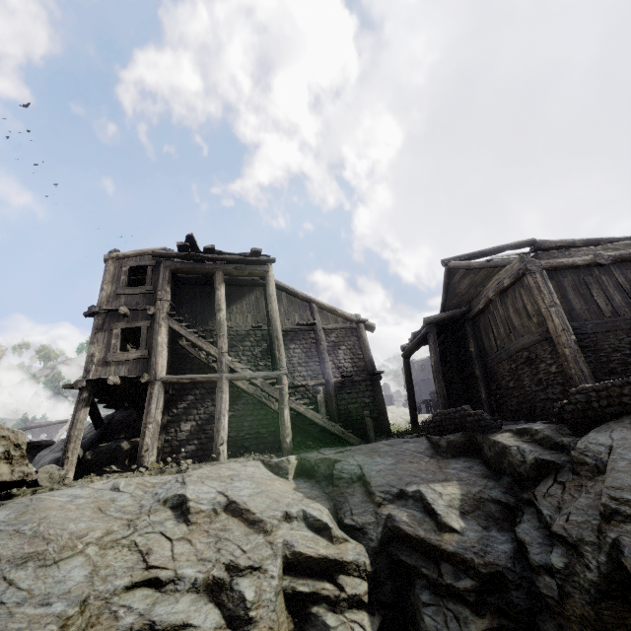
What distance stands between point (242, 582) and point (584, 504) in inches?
246

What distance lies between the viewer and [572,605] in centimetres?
499

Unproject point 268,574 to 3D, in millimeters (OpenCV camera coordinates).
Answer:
(-914, 5053, 6160)

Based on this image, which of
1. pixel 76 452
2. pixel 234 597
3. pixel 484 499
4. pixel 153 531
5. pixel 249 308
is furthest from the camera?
pixel 249 308

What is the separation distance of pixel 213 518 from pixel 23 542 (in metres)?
3.20

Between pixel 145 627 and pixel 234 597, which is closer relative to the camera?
pixel 145 627

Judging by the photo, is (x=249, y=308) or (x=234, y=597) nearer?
(x=234, y=597)

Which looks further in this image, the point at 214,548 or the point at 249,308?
the point at 249,308

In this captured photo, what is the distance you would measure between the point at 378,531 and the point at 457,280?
497 inches

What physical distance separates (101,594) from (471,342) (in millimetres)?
15061

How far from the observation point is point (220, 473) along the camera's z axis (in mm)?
8445

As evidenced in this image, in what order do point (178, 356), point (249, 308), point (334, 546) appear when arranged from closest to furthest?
point (334, 546)
point (178, 356)
point (249, 308)

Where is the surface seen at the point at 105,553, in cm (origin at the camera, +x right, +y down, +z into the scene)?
(-379, 431, 571)

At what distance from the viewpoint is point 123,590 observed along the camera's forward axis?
5.30 m

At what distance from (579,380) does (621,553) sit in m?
6.22

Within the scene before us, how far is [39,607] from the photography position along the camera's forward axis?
444 centimetres

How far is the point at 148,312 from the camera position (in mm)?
12469

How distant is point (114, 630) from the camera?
190 inches

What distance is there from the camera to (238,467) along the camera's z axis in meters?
9.16

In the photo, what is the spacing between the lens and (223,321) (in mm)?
13102

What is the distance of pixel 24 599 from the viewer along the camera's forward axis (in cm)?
445

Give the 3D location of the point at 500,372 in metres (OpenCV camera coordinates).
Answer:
(7.78, 2.39, 13.27)

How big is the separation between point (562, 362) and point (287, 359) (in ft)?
35.2
